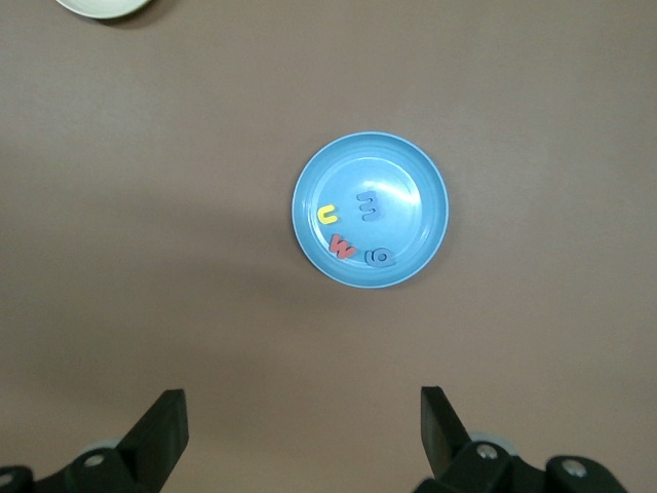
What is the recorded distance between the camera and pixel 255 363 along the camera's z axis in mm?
568

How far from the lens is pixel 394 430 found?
1.834 feet

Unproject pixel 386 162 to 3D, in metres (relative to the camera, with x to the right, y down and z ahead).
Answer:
(0.071, -0.109, 0.509)

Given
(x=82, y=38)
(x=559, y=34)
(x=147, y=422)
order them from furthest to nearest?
1. (x=82, y=38)
2. (x=559, y=34)
3. (x=147, y=422)

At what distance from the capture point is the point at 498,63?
48.5cm

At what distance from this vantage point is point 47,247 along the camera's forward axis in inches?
22.73

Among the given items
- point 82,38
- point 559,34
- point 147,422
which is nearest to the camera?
point 147,422

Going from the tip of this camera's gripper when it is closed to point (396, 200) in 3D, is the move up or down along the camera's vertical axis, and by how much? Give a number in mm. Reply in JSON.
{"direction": "up", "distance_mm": 121}

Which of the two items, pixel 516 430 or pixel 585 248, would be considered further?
pixel 516 430

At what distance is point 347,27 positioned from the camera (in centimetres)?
49.7

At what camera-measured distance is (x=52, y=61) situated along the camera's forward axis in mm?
540

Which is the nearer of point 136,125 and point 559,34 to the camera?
point 559,34

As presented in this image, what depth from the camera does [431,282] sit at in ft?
1.730

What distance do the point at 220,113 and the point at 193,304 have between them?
0.876ft

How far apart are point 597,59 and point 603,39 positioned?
0.022m

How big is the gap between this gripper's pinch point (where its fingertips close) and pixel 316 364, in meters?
0.408

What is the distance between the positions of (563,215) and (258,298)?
41.4 cm

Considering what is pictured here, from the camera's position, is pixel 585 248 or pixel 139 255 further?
pixel 139 255

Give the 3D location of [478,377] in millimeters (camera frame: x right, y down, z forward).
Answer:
(201, 176, 537)

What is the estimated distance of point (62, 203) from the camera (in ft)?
1.856

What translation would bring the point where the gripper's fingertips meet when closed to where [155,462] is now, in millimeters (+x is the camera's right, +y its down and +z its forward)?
(-43, 7, -42)

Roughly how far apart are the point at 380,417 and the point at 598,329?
1.027 feet

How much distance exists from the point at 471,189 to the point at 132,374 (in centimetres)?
55.1

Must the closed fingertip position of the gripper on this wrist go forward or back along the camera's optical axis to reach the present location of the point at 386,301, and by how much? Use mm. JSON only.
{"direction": "forward", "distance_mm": 373}

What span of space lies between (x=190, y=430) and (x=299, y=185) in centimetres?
40.2

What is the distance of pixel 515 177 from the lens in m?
0.500

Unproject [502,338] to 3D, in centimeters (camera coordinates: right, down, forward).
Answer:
(22.9, 12.0, 52.7)
